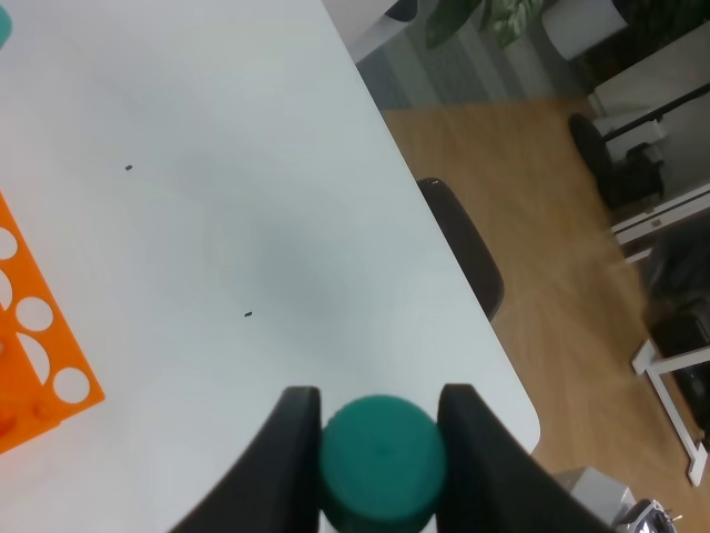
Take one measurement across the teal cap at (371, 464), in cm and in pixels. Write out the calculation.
Real span ~ 1.9 cm
Endpoints: (320, 464), (445, 464)
Span in the image = 445 - 320 = 125 px
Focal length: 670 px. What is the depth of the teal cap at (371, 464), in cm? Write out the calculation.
Depth = focal length * real span / span in the image = 670 * 1.9 / 125 = 10.2 cm
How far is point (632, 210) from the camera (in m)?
3.894
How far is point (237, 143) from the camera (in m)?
0.504
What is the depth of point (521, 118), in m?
3.191
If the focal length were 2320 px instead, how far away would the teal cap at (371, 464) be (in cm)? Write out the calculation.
Depth = focal length * real span / span in the image = 2320 * 1.9 / 125 = 35.3 cm
